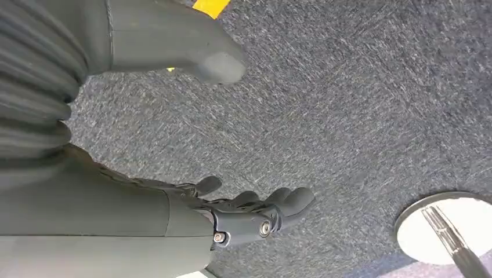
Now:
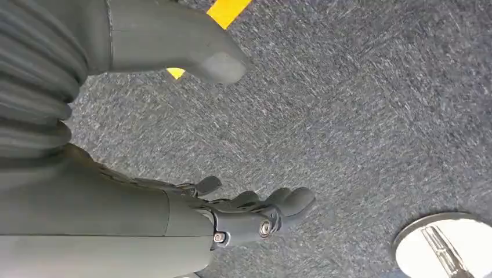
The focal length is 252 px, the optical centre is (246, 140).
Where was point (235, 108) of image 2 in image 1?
[231, 98]
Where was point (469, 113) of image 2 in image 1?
[465, 91]
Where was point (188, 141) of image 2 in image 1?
[186, 133]
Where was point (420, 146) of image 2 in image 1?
[417, 127]
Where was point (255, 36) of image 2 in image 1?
[247, 23]
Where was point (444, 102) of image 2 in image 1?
[440, 81]
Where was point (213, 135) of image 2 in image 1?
[210, 126]
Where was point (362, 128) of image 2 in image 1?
[359, 111]
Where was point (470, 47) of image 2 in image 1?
[464, 23]
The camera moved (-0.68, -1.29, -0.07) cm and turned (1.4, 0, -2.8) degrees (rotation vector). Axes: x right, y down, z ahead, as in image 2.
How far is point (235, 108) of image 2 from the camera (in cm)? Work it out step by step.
In image 1: (231, 98)
Lens distortion: small
Corrected for the turn = (231, 98) rotated by (-1.4, 0, 2.8) degrees = (233, 104)
Shift in y = 104 - 108 = -4 px, too small to triangulate
Estimated depth ~ 71.2 cm
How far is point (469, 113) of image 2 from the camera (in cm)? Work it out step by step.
In image 1: (465, 91)
Lens distortion: small
Corrected for the turn = (465, 91) rotated by (-1.4, 0, 2.8) degrees = (466, 108)
Shift in y = 108 - 113 = -5 px, too small to triangulate
Estimated depth ~ 62.4 cm
